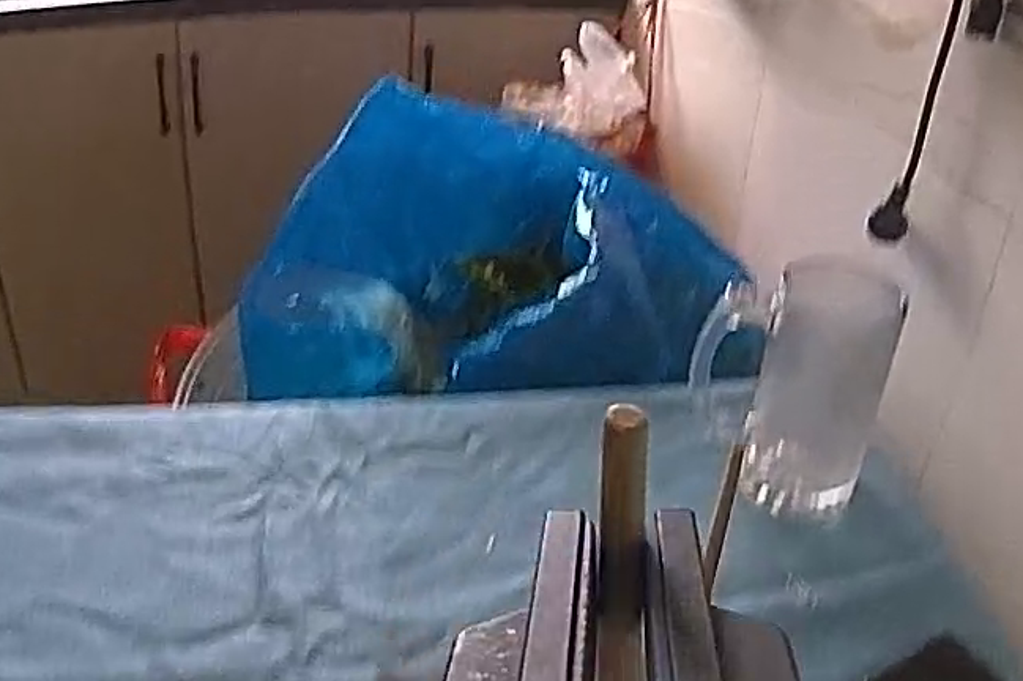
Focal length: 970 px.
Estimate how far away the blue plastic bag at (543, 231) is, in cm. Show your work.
Real span ≈ 40.5 cm
Edge pixels: (265, 244), (703, 225)
Apparent span = √((703 - 265)² + (244 - 225)²) = 438 px
Depth = focal length · real span / apparent span = 970 · 40.5 / 438 = 89.7 cm
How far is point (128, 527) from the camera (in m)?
0.520
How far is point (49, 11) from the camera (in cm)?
124.5
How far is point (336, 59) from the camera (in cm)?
142.9
